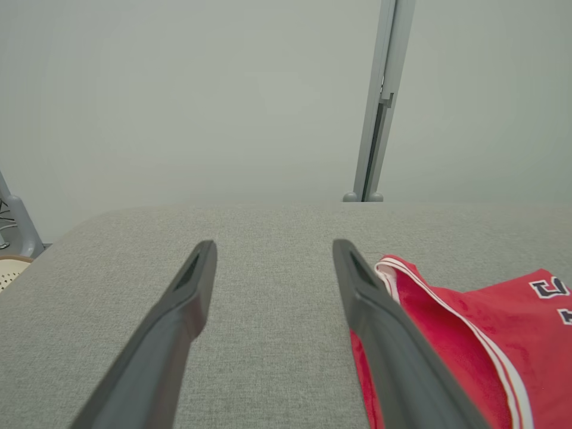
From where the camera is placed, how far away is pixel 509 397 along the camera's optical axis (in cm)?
17.3

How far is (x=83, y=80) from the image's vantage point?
67.2 centimetres

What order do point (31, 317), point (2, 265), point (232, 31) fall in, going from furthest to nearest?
point (2, 265) > point (232, 31) > point (31, 317)

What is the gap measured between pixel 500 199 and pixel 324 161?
548mm

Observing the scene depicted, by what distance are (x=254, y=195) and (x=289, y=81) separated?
1.020ft

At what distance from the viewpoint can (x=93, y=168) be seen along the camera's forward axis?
2.546ft

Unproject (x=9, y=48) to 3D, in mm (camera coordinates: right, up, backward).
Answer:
(-624, 376, -628)

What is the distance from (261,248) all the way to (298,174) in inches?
18.90

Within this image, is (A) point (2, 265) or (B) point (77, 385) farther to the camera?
(A) point (2, 265)

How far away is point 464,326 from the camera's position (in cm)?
21.4

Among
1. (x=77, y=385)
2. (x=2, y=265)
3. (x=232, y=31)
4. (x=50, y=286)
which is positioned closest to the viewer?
(x=77, y=385)

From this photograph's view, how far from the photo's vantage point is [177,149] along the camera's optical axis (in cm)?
76.3

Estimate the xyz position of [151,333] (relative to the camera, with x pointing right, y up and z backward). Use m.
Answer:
(-0.030, -0.027, -0.063)

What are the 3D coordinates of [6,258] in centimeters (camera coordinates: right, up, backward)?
(-72.3, -11.4, -71.2)

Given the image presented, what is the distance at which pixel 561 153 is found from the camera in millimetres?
793

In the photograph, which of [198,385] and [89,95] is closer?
[198,385]

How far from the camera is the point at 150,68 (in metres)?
0.67

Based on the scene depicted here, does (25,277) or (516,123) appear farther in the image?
(516,123)

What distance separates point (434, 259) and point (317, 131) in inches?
19.75

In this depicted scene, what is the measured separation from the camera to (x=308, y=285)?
0.30 m

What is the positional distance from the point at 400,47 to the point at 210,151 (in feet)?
1.69

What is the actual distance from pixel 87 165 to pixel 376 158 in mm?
782

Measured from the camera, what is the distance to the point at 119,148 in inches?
29.70
